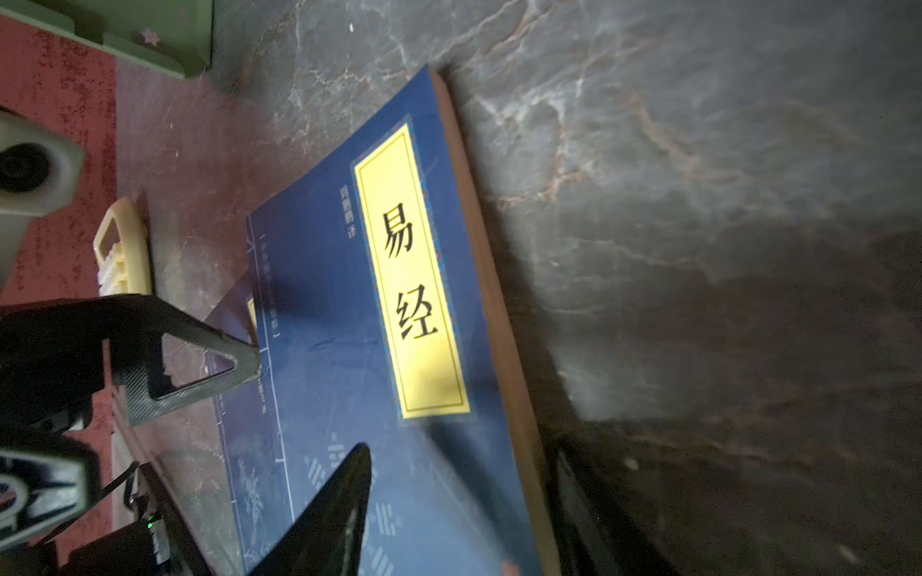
Q: In the camera view, which horizontal direction from the yellow label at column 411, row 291 is the gripper in? Return JSON.
A: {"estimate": "right"}
Q: In this shot from the gripper camera, is the blue book misaligned by more than 0.42 inches from the direction the gripper points? Return JSON.
A: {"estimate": true}
Q: To reach the yellow label, does the gripper need to move down or up in the image? Return JSON.
A: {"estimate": "up"}
